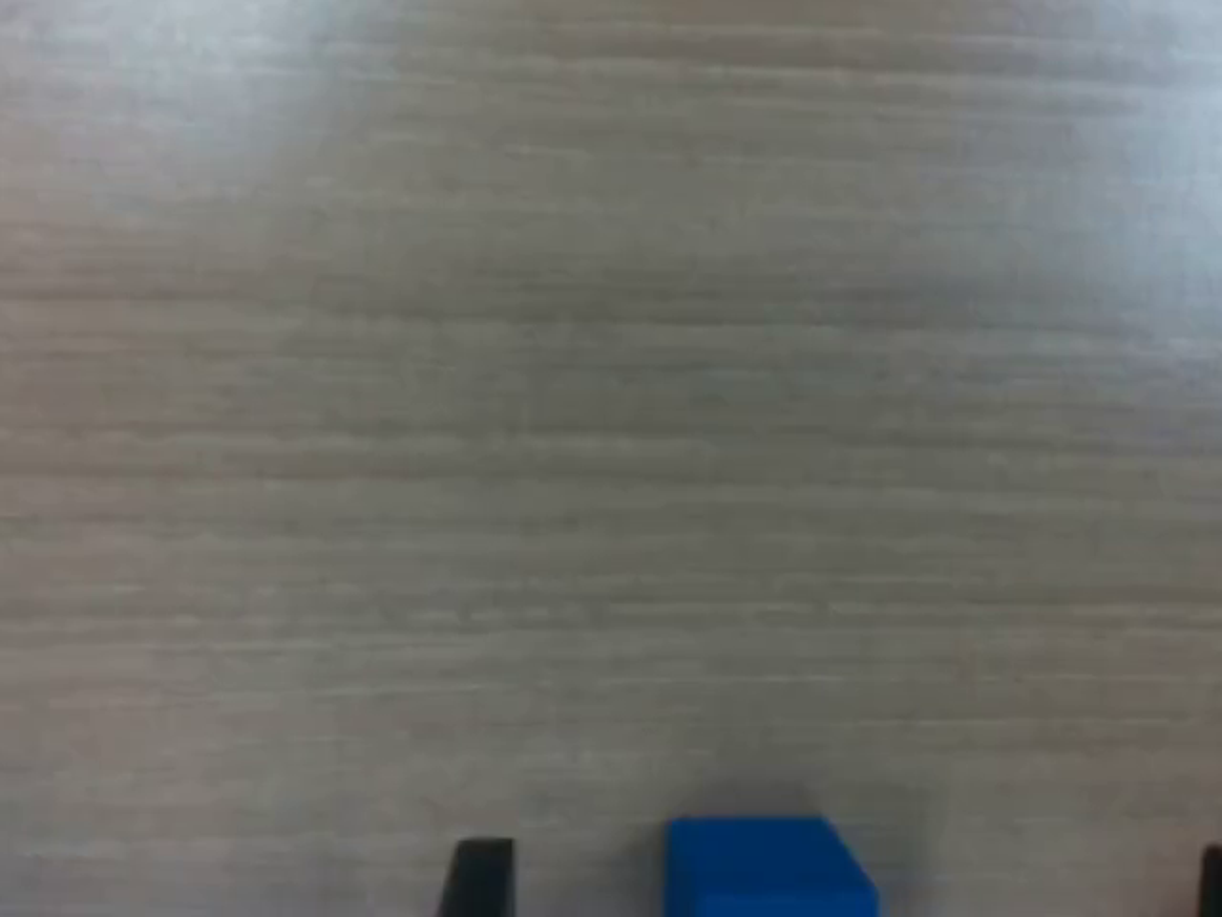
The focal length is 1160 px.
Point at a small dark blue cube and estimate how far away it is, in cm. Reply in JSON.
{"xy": [732, 868], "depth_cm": 16.5}
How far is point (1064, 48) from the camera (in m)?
0.171
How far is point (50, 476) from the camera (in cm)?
16.6
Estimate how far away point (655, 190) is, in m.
0.169
